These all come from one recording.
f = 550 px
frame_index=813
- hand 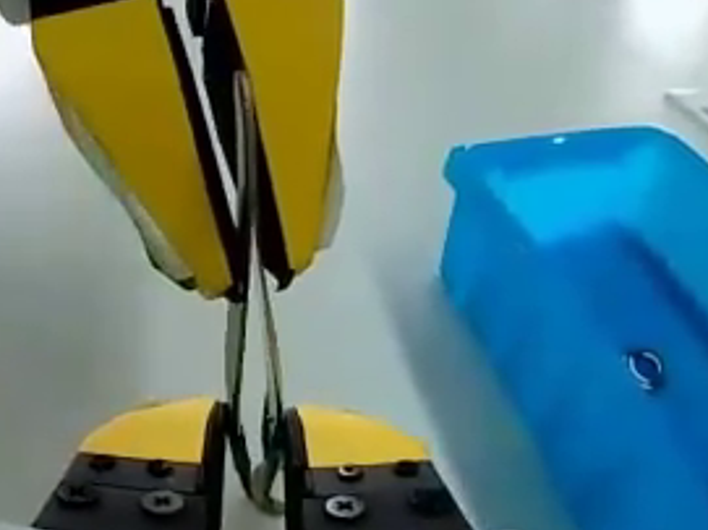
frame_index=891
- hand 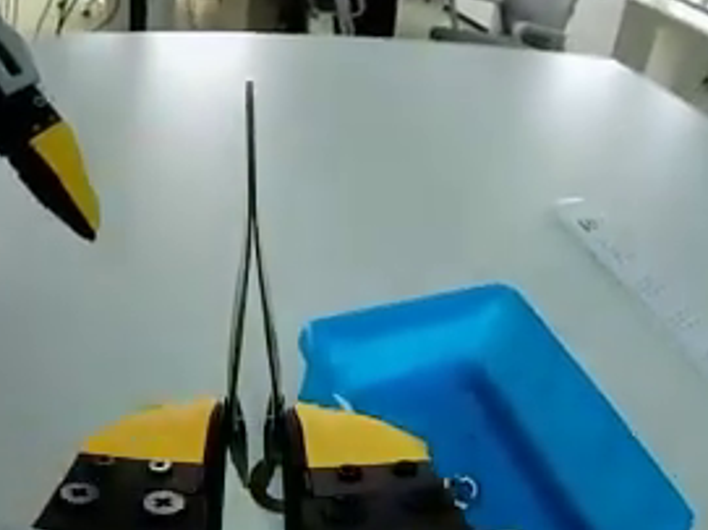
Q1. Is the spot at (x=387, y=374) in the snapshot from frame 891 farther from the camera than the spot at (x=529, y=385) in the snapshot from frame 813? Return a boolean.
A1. True

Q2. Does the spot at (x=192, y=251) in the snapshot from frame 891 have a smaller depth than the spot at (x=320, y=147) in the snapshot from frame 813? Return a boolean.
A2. False

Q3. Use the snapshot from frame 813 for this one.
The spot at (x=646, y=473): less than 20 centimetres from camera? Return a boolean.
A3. True

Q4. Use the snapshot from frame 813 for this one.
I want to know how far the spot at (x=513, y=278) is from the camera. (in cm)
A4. 16.4

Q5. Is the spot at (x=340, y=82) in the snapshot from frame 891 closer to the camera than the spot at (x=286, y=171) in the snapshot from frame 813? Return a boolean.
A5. False

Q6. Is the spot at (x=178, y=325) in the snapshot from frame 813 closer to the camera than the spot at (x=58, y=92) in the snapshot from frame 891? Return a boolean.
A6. True

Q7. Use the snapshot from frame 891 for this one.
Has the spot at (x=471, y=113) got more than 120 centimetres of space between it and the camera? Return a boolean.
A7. False

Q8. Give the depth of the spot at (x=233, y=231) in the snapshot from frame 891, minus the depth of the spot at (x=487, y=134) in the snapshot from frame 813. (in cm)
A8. 5.8

